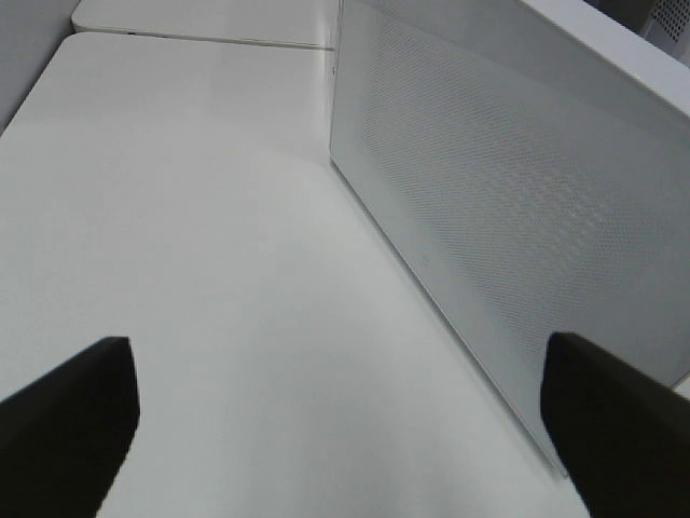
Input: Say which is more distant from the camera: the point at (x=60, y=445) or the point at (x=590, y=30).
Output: The point at (x=590, y=30) is the more distant one.
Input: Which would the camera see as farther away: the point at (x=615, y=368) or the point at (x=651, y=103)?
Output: The point at (x=651, y=103) is deeper.
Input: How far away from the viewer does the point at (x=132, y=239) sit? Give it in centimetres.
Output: About 42.8 centimetres.
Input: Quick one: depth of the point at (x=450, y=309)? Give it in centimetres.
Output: That's 39.2 centimetres.
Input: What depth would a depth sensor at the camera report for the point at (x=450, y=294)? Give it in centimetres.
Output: Close to 38.6 centimetres.
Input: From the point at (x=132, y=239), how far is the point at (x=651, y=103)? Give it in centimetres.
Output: Just about 36.6 centimetres.
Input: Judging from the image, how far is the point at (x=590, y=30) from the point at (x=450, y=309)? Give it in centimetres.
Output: I get 21.4 centimetres.
